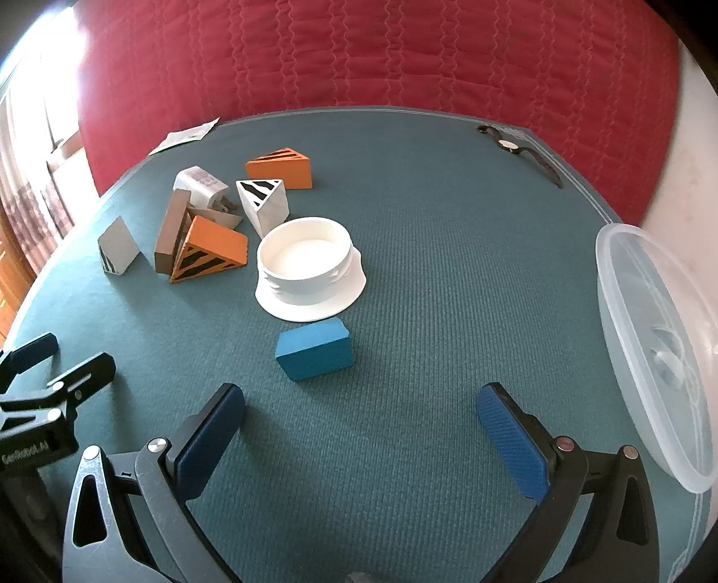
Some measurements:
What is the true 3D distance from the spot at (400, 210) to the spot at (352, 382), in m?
0.135 meters
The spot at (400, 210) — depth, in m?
0.197 meters
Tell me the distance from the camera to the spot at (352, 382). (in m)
0.119 meters
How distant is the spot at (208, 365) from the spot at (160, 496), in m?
0.090 meters
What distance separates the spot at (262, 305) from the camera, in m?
0.145 meters
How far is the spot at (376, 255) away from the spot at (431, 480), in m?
0.126 meters
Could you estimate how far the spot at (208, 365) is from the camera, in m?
0.124 meters
